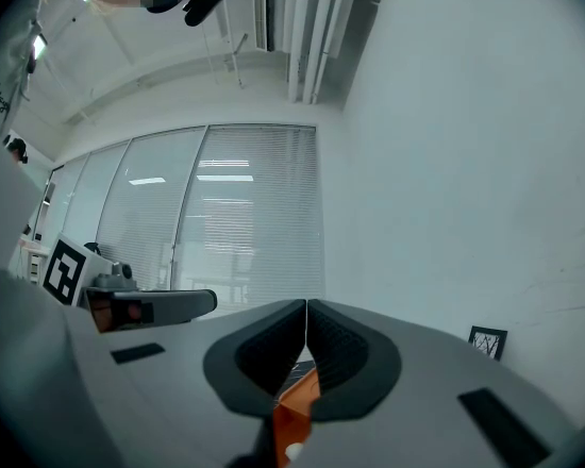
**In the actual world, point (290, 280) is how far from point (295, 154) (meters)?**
approx. 1.02m

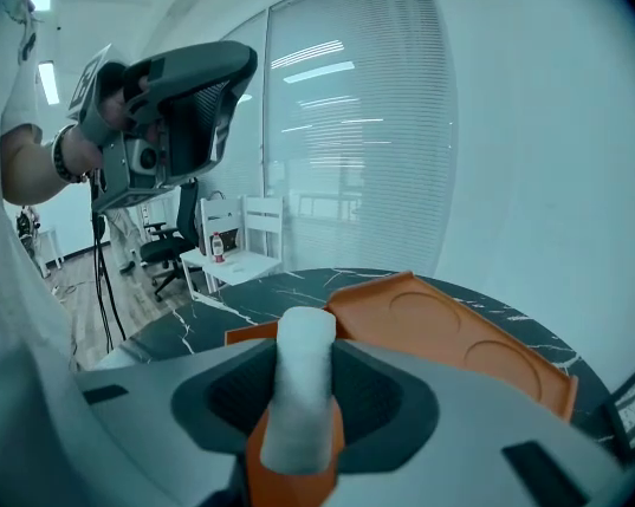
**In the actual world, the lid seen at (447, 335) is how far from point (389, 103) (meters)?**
approx. 1.00m

